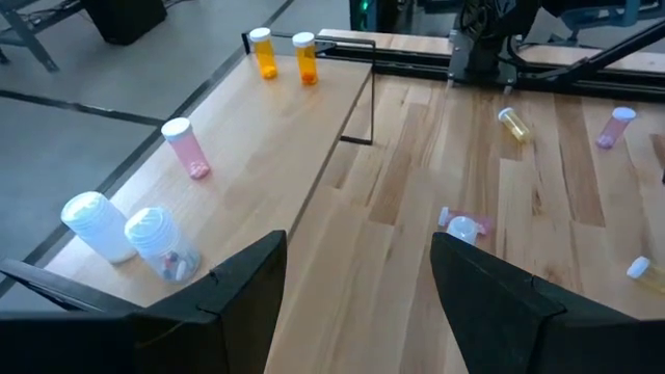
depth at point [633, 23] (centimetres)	48.7
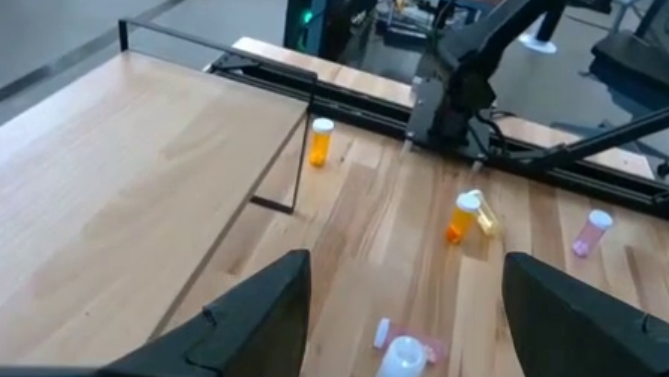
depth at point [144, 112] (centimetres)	42.6
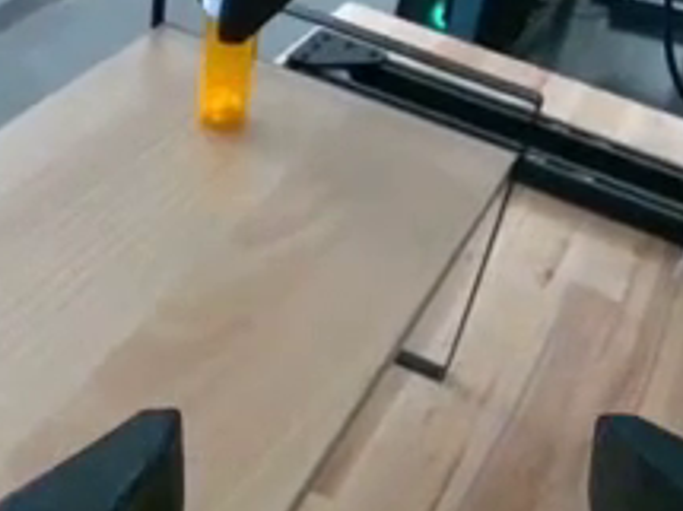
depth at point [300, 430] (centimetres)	33.0
